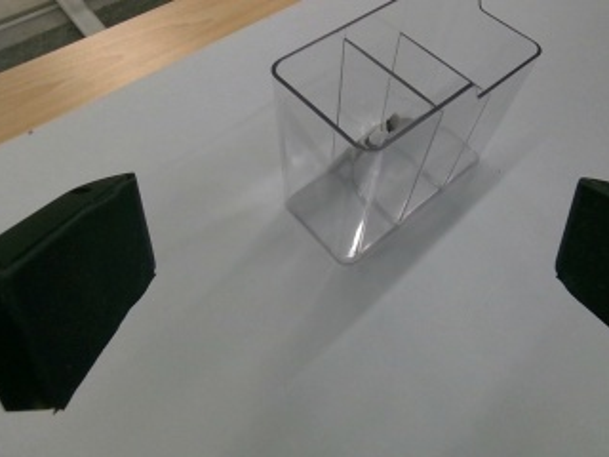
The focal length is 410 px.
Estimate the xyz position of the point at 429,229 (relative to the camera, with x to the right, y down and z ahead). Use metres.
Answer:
(0.076, 0.001, 0.247)

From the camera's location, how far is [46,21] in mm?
1394

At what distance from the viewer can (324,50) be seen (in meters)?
0.183

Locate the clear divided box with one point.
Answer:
(398,122)

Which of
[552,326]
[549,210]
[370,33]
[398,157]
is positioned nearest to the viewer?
[398,157]

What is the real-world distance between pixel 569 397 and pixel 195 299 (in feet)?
0.656

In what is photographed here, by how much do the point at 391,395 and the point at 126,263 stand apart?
16.1cm

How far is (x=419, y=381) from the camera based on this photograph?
0.669 feet

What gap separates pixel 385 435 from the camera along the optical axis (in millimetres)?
192

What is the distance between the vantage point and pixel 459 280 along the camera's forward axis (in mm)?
230

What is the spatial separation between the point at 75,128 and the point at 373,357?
245 mm

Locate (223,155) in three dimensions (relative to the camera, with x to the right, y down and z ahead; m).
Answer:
(-0.053, -0.048, 0.277)

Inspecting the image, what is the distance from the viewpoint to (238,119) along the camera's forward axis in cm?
29.3

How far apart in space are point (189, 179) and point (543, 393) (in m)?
0.234

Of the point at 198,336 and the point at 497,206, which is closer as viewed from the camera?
the point at 198,336

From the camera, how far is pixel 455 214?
0.253m

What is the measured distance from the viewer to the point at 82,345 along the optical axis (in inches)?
2.78

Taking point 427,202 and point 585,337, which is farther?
point 427,202
